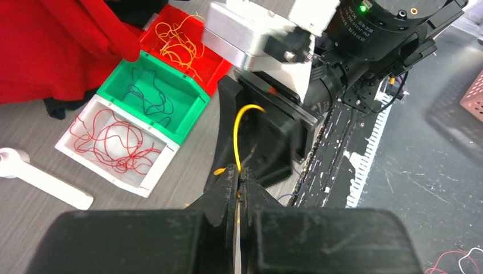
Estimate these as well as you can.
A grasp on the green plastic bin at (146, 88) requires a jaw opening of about 11.9 centimetres.
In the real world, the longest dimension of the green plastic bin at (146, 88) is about 18.5 centimetres.
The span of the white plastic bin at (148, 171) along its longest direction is 18.5 centimetres.
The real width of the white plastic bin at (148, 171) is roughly 12.0 centimetres.
